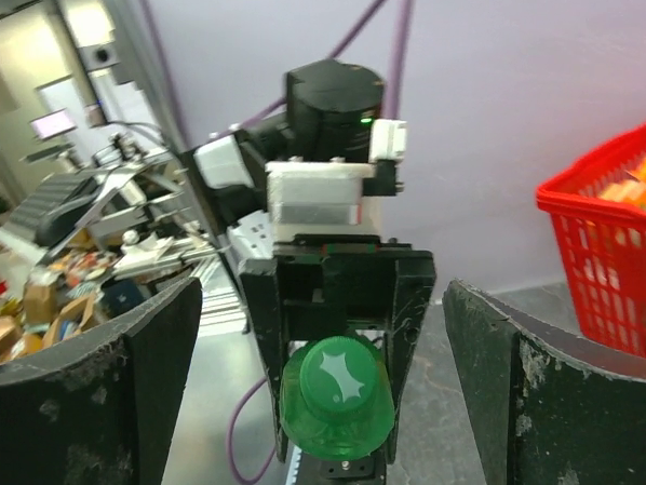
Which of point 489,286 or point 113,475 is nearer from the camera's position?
point 113,475

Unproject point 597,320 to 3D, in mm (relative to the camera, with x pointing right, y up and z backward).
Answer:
(365, -103, -554)

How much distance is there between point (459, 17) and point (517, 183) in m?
0.289

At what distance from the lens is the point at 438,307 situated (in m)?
0.768

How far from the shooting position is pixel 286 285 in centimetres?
24.9

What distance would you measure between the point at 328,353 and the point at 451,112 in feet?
2.071

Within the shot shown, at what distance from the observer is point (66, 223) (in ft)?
2.017

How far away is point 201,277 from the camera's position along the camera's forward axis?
3.985 ft

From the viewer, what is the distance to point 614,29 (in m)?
0.604

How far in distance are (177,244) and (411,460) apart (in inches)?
45.36

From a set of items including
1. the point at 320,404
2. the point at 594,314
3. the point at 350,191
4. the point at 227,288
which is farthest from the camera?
the point at 227,288

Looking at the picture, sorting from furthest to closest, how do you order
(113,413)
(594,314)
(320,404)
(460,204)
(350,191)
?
1. (460,204)
2. (594,314)
3. (350,191)
4. (320,404)
5. (113,413)

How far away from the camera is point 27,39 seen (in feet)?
13.618

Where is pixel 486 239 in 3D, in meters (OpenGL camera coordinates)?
(0.305, 0.006, -0.784)

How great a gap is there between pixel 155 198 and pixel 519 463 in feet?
2.764

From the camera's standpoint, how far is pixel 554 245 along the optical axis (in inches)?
30.14

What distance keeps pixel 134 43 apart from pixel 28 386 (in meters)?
0.766

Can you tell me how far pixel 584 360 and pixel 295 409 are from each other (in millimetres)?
137

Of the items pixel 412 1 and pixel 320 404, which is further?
pixel 412 1

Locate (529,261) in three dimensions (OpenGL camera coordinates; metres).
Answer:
(0.390, -0.037, -0.790)

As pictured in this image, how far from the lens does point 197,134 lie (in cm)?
78.0

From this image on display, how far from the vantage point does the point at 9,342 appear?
2.360 m

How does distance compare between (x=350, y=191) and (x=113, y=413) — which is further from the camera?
(x=350, y=191)
